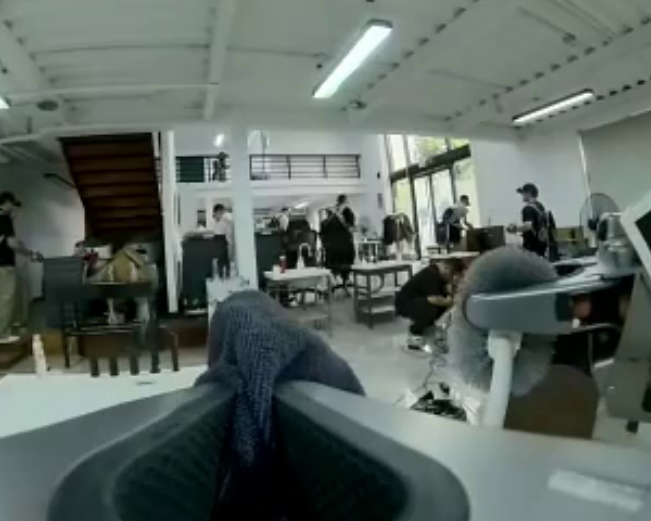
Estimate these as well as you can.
**Question:** which is nearer, point 495,7 or point 302,68
**Answer:** Point 495,7.

**Question:** i need the depth for point 9,46
In m, please.
**Answer:** 1.35 meters.

**Question:** What's the camera depth reading for point 87,74? In m, please.
**Answer:** 2.15 meters.

**Question:** Can you tell if point 152,18 is more than 0.84 meters away from the camera? Answer yes or no.
**Answer:** Yes.

**Question:** Tell me if point 528,361 is beyond 0.36 meters from the camera. Answer yes or no.
**Answer:** No.

**Question:** camera to point 90,174 distance pls
In m, please.
**Answer:** 3.48 meters.

**Question:** Roughly how far is point 87,74 from point 9,46 in the actual scene? In m, please.
**Answer:** 0.83 meters.

**Question:** What's the distance between point 495,7 and point 90,174? In m, please.
**Answer:** 4.84 meters.

